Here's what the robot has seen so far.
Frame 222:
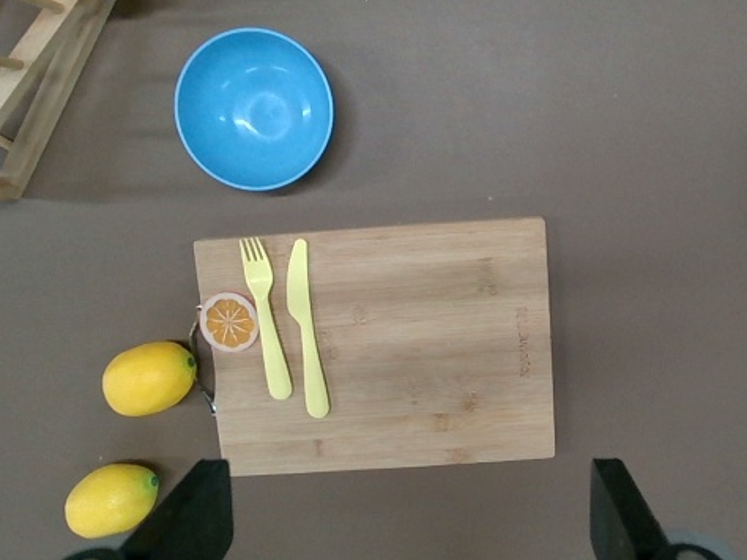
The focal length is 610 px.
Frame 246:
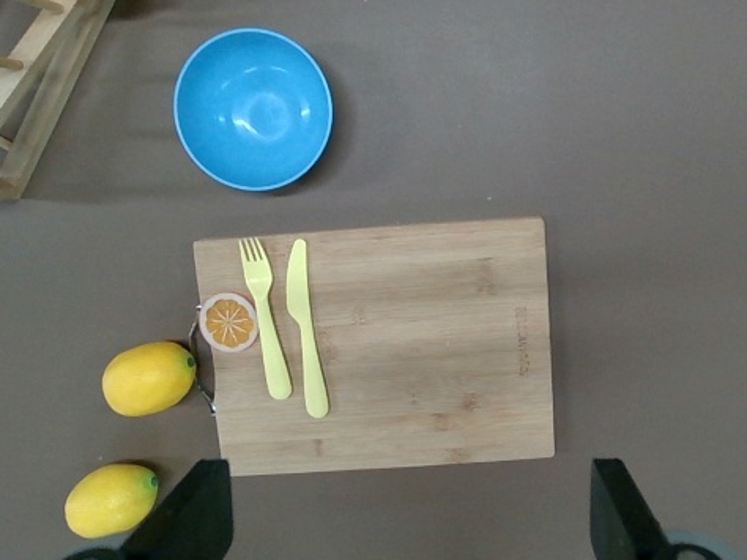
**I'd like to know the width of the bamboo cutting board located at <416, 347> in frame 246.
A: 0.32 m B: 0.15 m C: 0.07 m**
A

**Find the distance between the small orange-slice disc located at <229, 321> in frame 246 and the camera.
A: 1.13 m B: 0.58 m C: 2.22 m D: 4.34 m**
B

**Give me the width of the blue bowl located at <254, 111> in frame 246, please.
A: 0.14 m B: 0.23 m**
A

